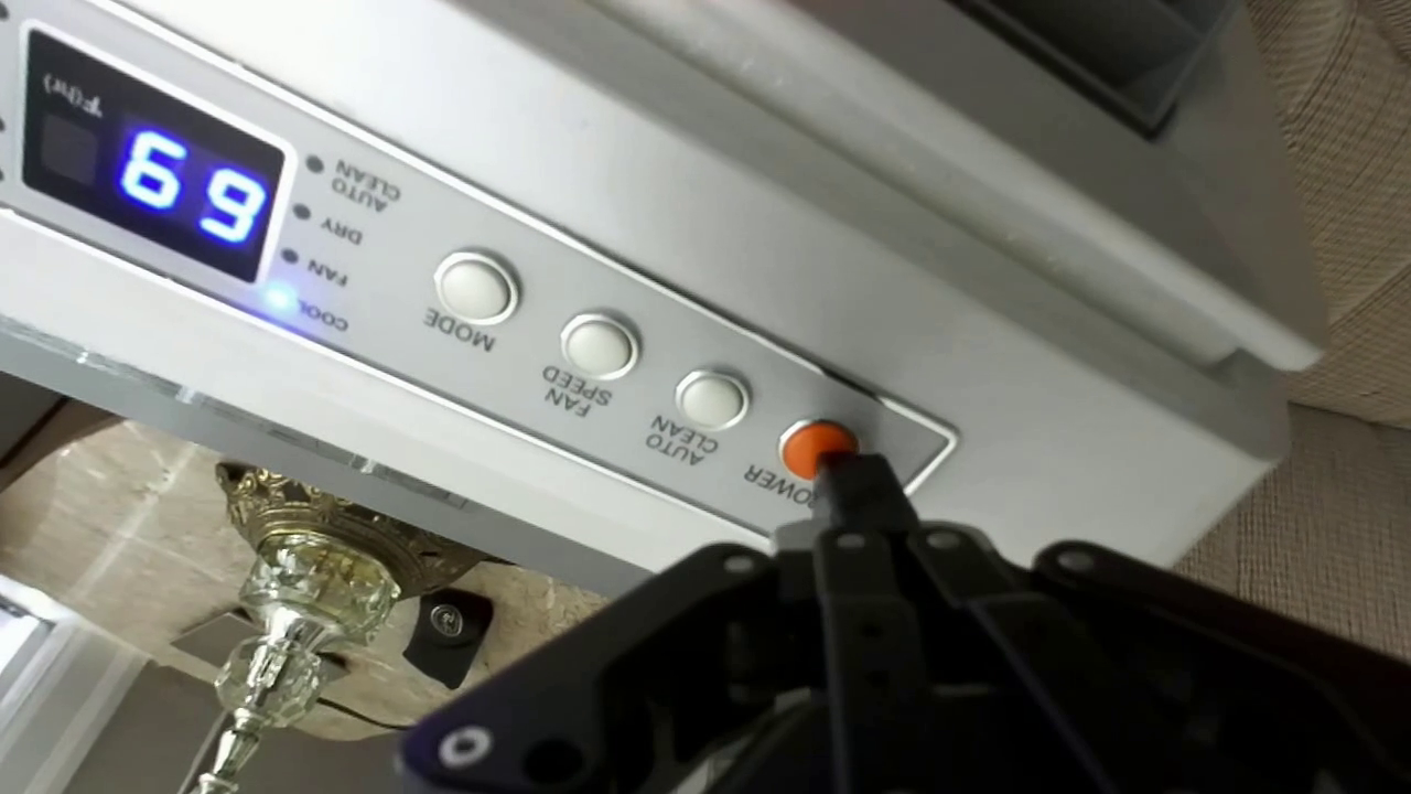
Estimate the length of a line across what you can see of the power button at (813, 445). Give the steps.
Physical size: about 1.5 cm
Edge pixels: (784, 465), (843, 427)
Apparent size = sqrt((843 - 784)^2 + (465 - 427)^2) = 70 px
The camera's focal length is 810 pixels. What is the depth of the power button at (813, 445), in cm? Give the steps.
Depth = focal length * physical size / apparent size = 810 * 1.5 / 70 = 17.4 cm
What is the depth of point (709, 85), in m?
0.139
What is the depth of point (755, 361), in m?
0.160
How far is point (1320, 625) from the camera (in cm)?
59.1
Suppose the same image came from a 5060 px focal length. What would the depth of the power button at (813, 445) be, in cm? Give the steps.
Depth = focal length * physical size / apparent size = 5060 * 1.5 / 70 = 108.4 cm
